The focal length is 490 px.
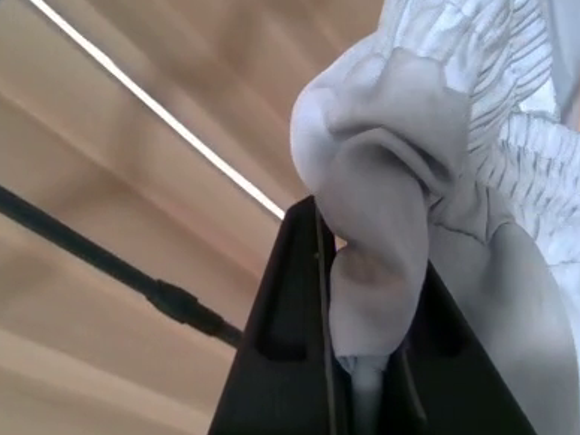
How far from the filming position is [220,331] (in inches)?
21.48

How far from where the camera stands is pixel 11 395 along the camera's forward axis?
2.235ft

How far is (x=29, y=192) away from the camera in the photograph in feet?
1.934

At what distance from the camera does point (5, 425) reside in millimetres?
697
